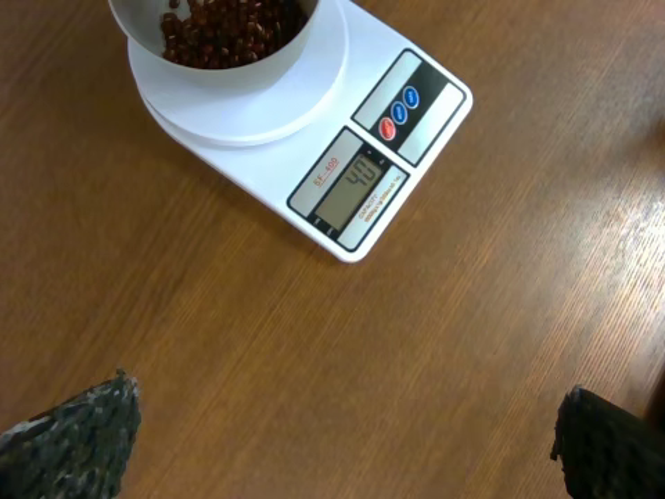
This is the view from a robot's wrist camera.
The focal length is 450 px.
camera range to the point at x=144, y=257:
31.1 centimetres.
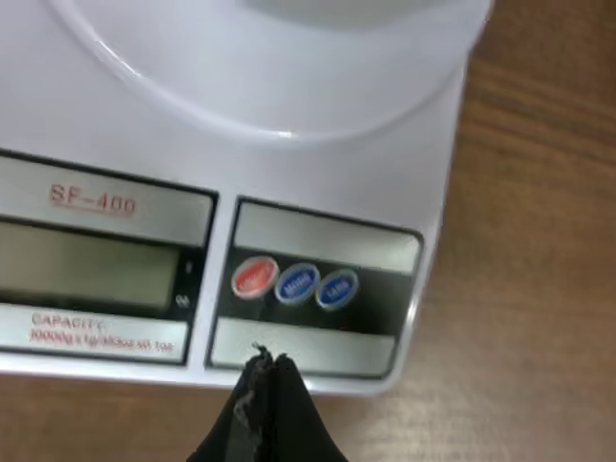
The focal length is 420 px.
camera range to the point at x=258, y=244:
13.0 centimetres.
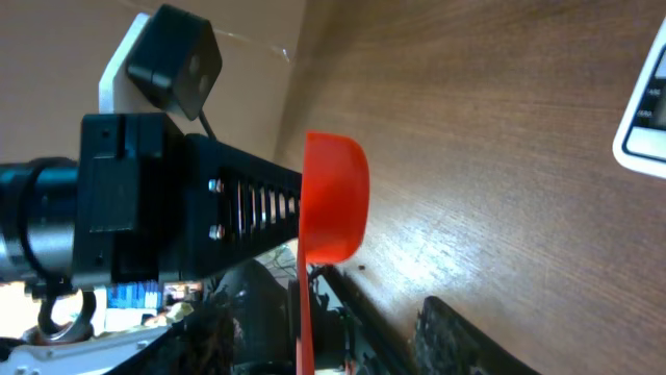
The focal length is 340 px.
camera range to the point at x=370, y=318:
39.9 centimetres.
